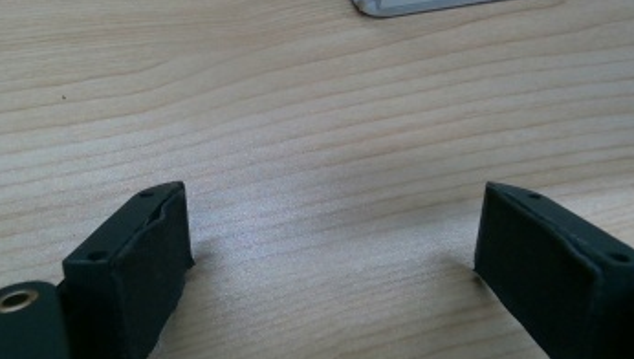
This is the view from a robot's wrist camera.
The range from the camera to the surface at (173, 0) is 15 cm.
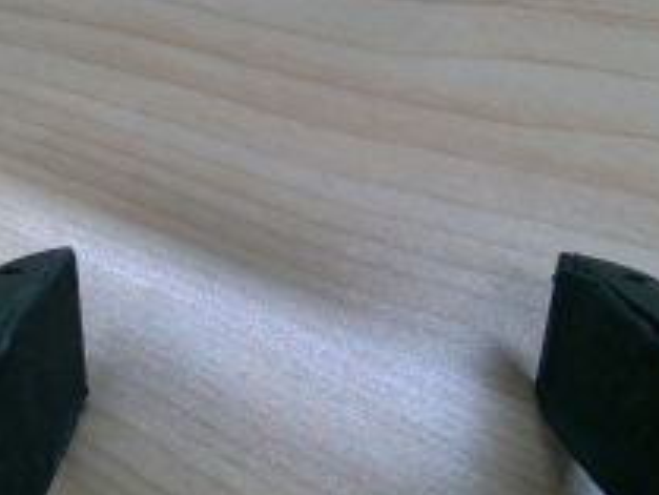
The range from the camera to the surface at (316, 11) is 15 cm.
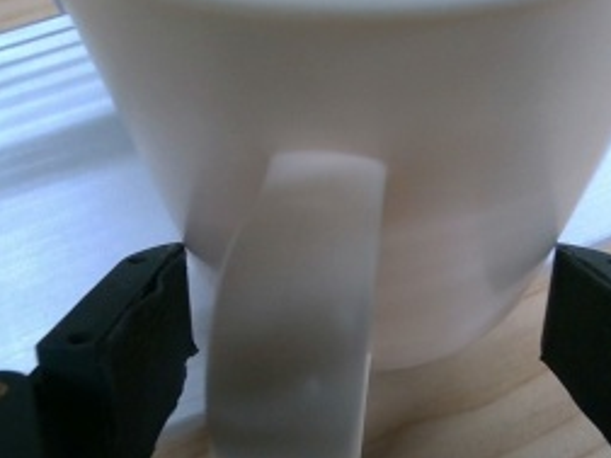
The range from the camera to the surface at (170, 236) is 13 cm.
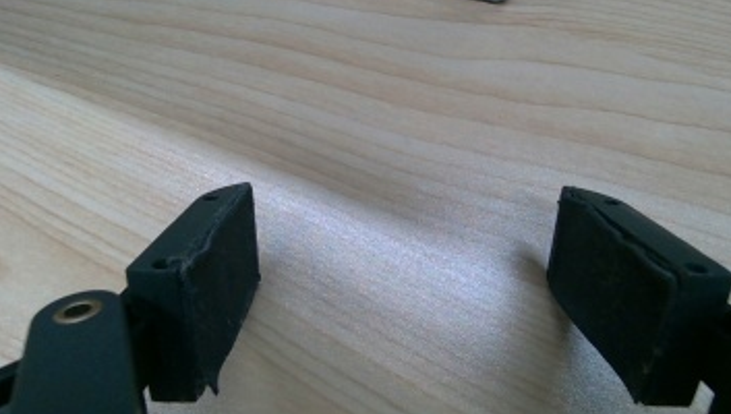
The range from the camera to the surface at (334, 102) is 13 cm.
